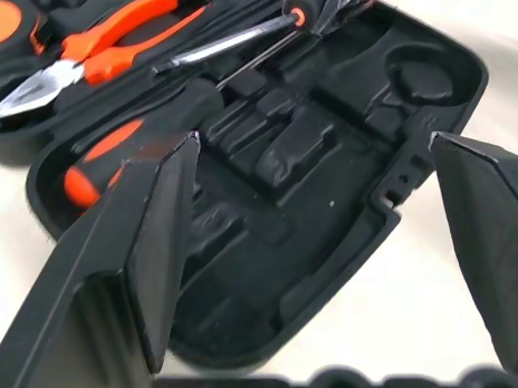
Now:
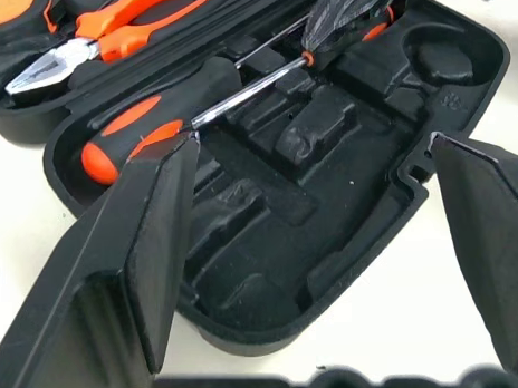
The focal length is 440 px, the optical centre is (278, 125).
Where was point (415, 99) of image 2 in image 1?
[395, 120]
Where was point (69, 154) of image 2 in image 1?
[52, 179]
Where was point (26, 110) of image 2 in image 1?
[11, 134]
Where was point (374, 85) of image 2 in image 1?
[355, 105]
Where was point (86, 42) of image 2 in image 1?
[72, 64]
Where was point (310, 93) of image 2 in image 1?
[290, 114]
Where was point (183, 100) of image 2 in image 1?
[165, 124]
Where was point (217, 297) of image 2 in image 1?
[193, 319]
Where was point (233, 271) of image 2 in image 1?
[210, 294]
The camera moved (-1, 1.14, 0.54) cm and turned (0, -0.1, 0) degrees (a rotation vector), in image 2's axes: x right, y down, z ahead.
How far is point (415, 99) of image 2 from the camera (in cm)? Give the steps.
In image 1: (395, 120)
Lens distortion: small
With the camera's turn undone = (395, 120) rotated by (0, 0.1, 0) degrees = (396, 120)
Shift in y = 120 - 99 = 21 px
Pixels from centre = 120 - 125 = -5 px
Depth = (focal length * move down - pixels from centre * move ahead) / shift = (440 * 1.14 - (-5) * 0.54) / 21 = (501.6 - (-2.7)) / 21 = 504.3 / 21 = 24.0 cm
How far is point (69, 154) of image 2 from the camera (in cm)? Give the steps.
In image 1: (52, 179)
Lens distortion: small
With the camera's turn undone = (52, 179) rotated by (0, 0.1, 0) degrees = (53, 179)
Shift in y = 179 - 154 = 25 px
Pixels from centre = 179 - 125 = 54 px
Depth = (focal length * move down - pixels from centre * move ahead) / shift = (440 * 1.14 - 54 * 0.54) / 25 = (501.6 - 29.16) / 25 = 472.44 / 25 = 18.9 cm
